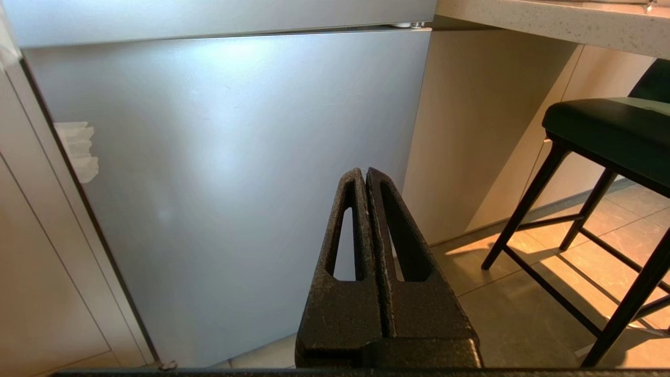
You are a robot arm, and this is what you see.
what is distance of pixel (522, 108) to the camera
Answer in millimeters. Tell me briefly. Pixel (522, 108) is at a depth of 1030 millimetres.
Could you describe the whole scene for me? A black two-fingered gripper points toward a large, smooth silvery panel that looks like the front of a fridge, with pale cabinet panels on either side. On the right, a dark stool stands near a speckled light countertop. Warm light falls across the tiled floor beneath the stool.
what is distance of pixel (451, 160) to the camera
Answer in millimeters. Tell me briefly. The depth of pixel (451, 160) is 1002 millimetres.
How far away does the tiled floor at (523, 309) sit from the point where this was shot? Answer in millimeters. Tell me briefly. The tiled floor at (523, 309) lies at roughly 1099 millimetres from the camera.
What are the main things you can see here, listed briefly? Fridge, stool, countertop, cabinet panels, tiled floor, black gripper
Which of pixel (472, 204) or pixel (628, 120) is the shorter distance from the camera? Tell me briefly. Between pixel (628, 120) and pixel (472, 204), the nearer to the camera turns out to be pixel (628, 120).
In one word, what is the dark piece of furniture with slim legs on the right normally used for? Sitting
